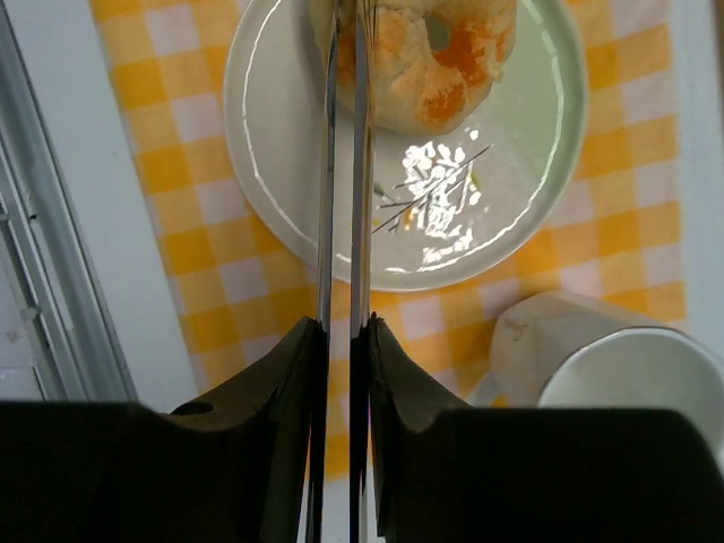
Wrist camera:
Q1. camera to the surface at [77, 352] longer than camera to the bread at [441, 50]? (Y/N)
A1. Y.

Q2. The surface at [393, 350] vs the surface at [535, 35]: is the first one farther from the camera? (Y/N)
A2. N.

Q3. Out of the surface at [171, 325] and the surface at [425, 394], which is closer in?
A3. surface at [425, 394]

Q4. Please tell me the depth of the surface at [457, 338] as seen from the camera. Use cm.
A4. 28.6

Q5. I want to know how far the surface at [59, 67] is from the camera. Use cm.
A5. 26.4

Q6. Taking depth into account, what's the distance between the surface at [535, 35] and the bread at [441, 50] in cm?
A6. 8.3

Q7. What is the Euclidean distance between the surface at [171, 325] and the surface at [77, 352] in cm?
A7. 6.9

